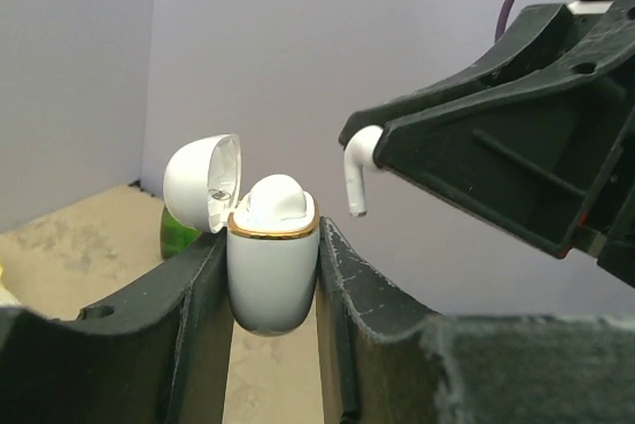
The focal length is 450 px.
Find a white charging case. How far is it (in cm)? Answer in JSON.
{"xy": [272, 225], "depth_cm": 10.5}
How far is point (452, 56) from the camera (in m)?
0.624
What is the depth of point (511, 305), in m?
0.682
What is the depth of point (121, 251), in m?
0.710
